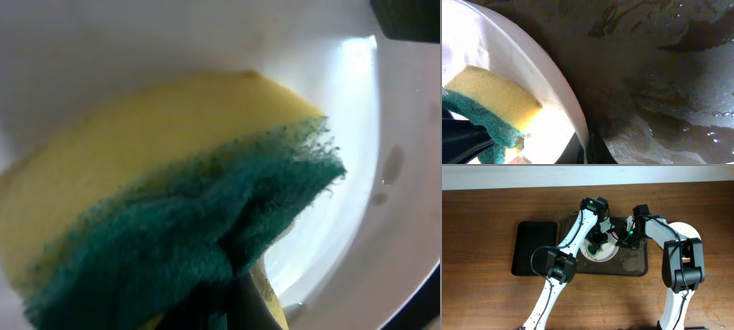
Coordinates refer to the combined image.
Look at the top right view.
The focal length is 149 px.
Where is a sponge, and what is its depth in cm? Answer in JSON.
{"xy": [493, 104], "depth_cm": 11.4}
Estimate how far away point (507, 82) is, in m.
0.124
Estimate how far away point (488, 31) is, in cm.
10.8
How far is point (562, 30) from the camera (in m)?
0.077
